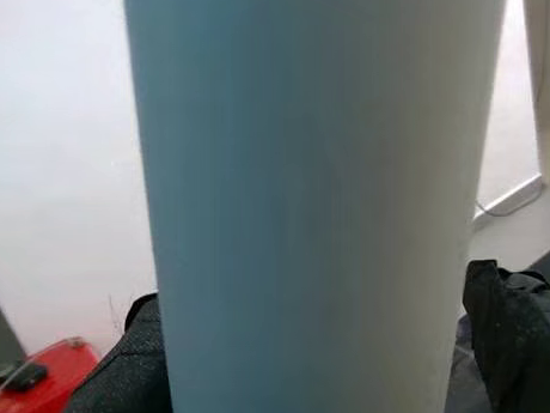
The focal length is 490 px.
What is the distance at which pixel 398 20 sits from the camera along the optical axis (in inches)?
1.61

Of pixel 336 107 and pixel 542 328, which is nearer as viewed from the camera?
pixel 336 107

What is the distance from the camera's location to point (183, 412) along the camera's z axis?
60 millimetres

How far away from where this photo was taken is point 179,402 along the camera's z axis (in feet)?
0.20

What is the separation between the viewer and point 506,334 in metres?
0.07

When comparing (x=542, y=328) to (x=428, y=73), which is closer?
(x=428, y=73)

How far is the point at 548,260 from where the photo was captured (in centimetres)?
46.4

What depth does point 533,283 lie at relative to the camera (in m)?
0.08

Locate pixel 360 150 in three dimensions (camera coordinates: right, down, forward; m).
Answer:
(0.008, -0.005, 0.044)

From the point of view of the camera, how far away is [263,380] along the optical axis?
5.3 cm

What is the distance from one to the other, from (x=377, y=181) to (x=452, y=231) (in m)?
0.01

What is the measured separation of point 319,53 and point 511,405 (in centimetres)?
6.4

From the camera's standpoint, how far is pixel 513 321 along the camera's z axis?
0.07 metres

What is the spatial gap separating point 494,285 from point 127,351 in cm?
6.2

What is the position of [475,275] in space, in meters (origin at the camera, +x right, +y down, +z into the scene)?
(0.039, 0.013, 0.090)

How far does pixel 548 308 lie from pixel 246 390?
0.163ft

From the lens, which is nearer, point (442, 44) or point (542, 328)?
point (442, 44)

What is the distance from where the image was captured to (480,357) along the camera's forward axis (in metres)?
0.09

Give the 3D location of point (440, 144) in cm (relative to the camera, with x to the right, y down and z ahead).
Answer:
(1.6, -0.6, 4.7)
